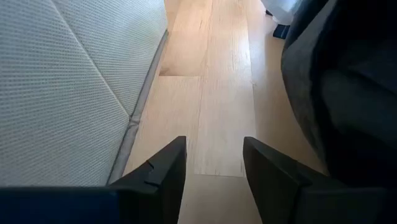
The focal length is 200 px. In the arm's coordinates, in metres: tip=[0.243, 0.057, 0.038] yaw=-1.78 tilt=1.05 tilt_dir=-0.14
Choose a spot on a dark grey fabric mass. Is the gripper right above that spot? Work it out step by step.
Dark grey fabric mass: pixel (347, 87)
Spot straight below the gripper: (221, 178)
Offset right in the picture ≈ 0.053 m
Offset up in the picture ≈ 0.003 m
Picture right, in the arm's axes = (cos(yaw), sin(yaw)) = (cos(-1.78), sin(-1.78)) = (-0.208, -0.978)
Picture up, in the arm's axes = (-sin(yaw), cos(yaw)) = (0.978, -0.208)
Move = offset right × picture right + offset up × picture up = 0.053 × (-0.208, -0.978) + 0.003 × (0.978, -0.208) = (-0.008, -0.052) m
New position = tip + move = (0.243, 0.057) + (-0.008, -0.052) = (0.235, 0.005) m
Distance to move = √((-0.008)² + (-0.052)²) = 0.053 m
Lined up (within 0.02 m)? 0.053 ≥ 0.02, so no
